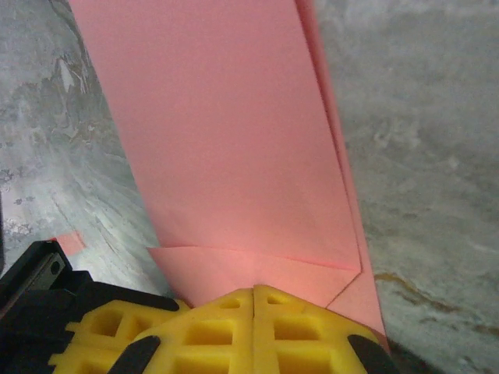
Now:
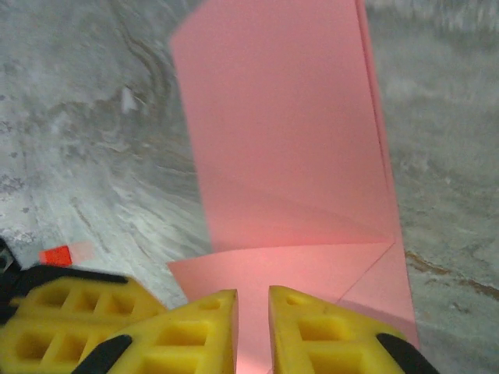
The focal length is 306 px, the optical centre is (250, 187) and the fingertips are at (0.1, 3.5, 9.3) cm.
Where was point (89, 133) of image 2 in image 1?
[45, 118]
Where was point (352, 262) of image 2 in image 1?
[327, 279]
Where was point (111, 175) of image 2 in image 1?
[71, 165]
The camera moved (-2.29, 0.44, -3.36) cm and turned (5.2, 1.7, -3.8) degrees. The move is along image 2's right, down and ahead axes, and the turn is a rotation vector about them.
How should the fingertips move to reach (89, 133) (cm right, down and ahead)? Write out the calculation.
Match in image 1: (45, 118)
Lens distortion: small
Corrected for the turn = (45, 118) rotated by (-5.2, -1.7, 3.8) degrees = (40, 132)
Disparity in x = 40 − 89 = -49 px
Pixels from centre = 40 − 250 = -210 px
Depth = (focal length × move right − pixels from centre × move ahead) / disparity = (306 × (-2.29) − (-210) × (-3.36)) / (-49) = (-700.74 − 705.6) / (-49) = -1406.34 / (-49) = 28.7 cm
Right of the camera ≈ -15.3 cm
Down from the camera ≈ -5.1 cm
From the fingertips = (right, down, depth) − fingertips = (-15.3, -5.1, 28.7) − (0.1, 3.5, 9.3) = (-15.4, -8.6, 19.4) cm
If I closed now, would that point be between the fingertips? no
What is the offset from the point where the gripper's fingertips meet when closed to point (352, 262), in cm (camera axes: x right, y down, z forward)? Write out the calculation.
Match in image 1: (327, 279)
Lens distortion: small
Corrected for the turn = (327, 279) rotated by (-5.2, -1.7, 3.8) degrees = (312, 314)
Disparity in y = 314 − 262 = 52 px
Pixels from centre = 314 − 187 = 127 px
Depth = (focal length × move down − pixels from centre × move ahead) / disparity = (306 × 0.44 − 127 × (-3.36)) / 52 = (134.64 − (-426.72)) / 52 = 561.36 / 52 = 10.8 cm
Right of the camera = (x − centre x) × depth / focal length = (352 − 250) × 10.8 / 306 = 3.6 cm
Down from the camera = (y − centre y) × depth / focal length = (262 − 187) × 10.8 / 306 = 2.6 cm
From the fingertips = (right, down, depth) − fingertips = (3.6, 2.6, 10.8) − (0.1, 3.5, 9.3) = (3.5, -0.9, 1.5) cm
If I closed now, would that point be between the fingertips? no
